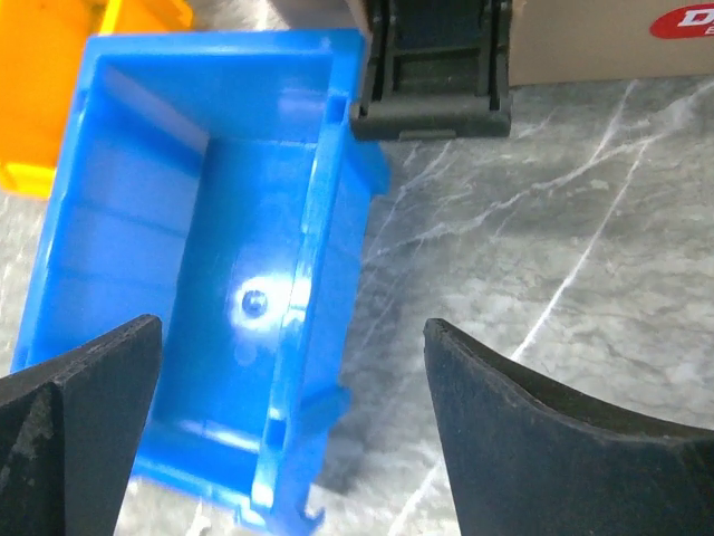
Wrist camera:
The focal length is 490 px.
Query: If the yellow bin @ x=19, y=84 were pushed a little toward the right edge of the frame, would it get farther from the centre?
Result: no
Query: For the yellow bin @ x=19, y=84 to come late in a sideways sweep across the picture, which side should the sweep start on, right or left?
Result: right
